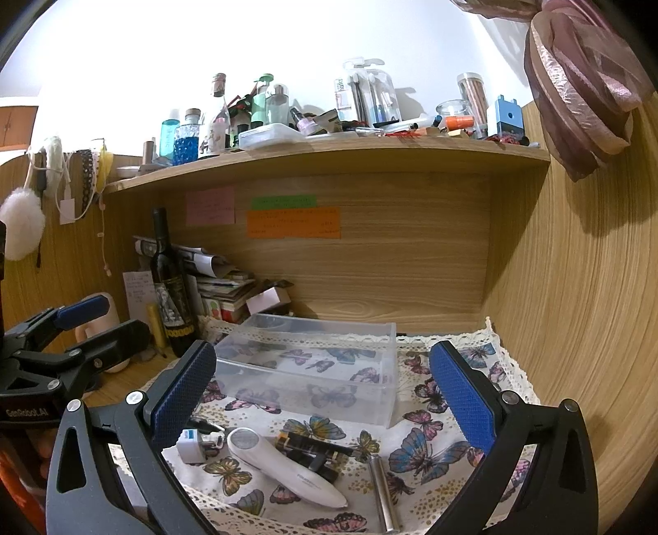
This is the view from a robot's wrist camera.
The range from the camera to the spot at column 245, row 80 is 47.4 cm.
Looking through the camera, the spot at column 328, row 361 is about 43.3 cm away.
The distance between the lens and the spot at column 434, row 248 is 48.1 cm.
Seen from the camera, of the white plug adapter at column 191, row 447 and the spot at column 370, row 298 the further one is the spot at column 370, row 298.
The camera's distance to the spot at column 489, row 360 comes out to 36.7 cm.
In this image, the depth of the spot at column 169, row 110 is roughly 39.4 cm.
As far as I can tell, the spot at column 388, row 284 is 52.0 cm from the camera.
